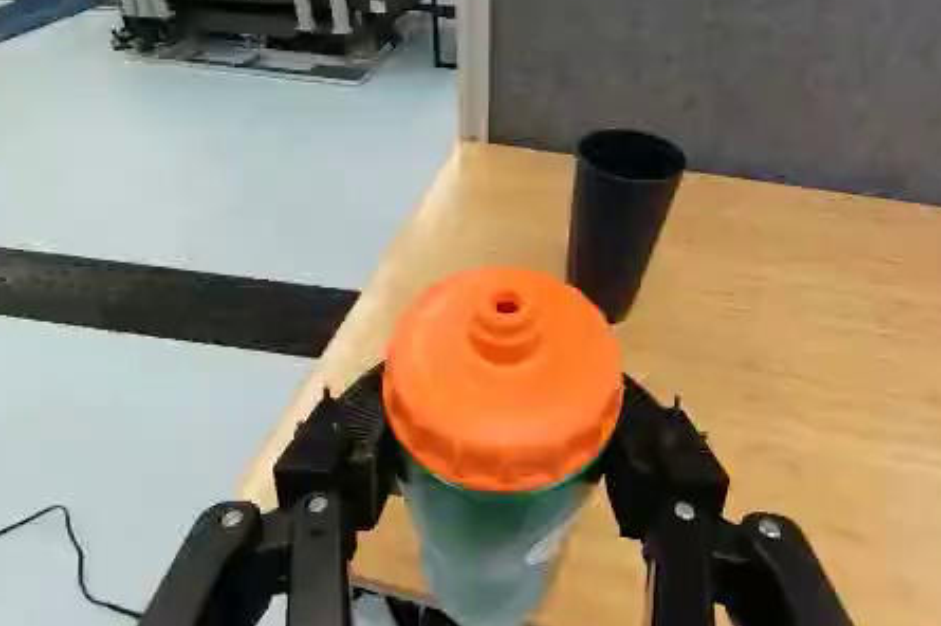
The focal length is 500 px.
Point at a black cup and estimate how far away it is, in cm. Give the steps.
Location: (610, 269)
Opposite edges: (573, 206), (656, 238)
Size in the image = sqrt((656 - 573)**2 + (238 - 206)**2) = 89 px
Actual size ~ 7.4 cm
Distance from the camera = focal length * actual size / size in the image = 500 * 7.4 / 89 = 41.6 cm
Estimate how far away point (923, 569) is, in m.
0.343
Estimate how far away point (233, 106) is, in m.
2.482
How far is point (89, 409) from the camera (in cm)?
122.2
